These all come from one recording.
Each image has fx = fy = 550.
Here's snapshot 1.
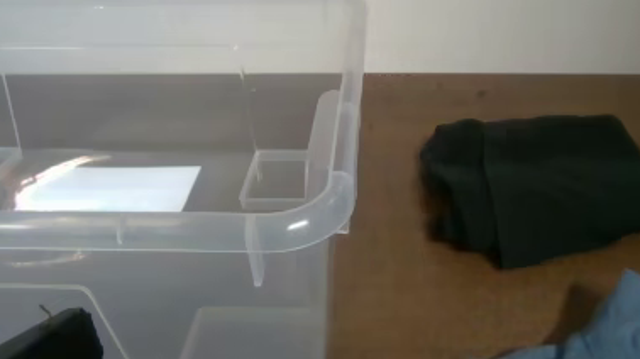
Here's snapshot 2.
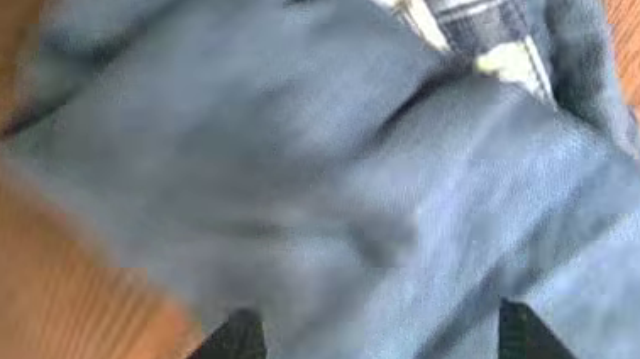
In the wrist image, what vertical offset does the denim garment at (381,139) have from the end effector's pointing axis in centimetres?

up: 2.2 cm

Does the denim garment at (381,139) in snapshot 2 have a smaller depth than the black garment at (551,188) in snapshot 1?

yes

